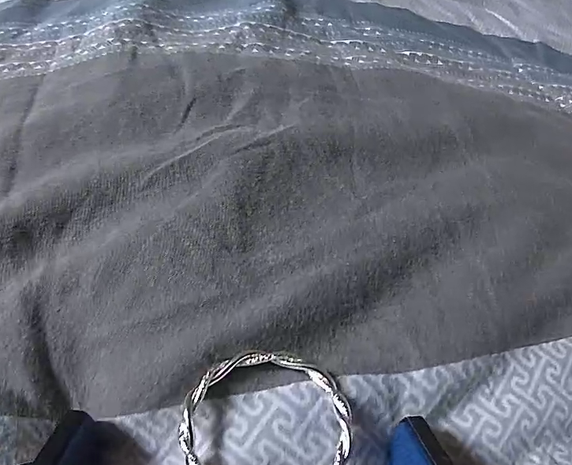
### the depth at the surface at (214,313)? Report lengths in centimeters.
About 11.6 centimeters.

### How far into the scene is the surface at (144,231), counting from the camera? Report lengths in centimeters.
Roughly 13.0 centimeters.

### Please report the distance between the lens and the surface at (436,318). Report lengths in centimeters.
Somewhere near 12.7 centimeters.

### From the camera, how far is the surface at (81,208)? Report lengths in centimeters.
Roughly 13.3 centimeters from the viewpoint.

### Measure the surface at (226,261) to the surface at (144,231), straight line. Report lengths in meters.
Approximately 0.024 meters.

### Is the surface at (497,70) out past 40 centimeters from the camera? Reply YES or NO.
NO.

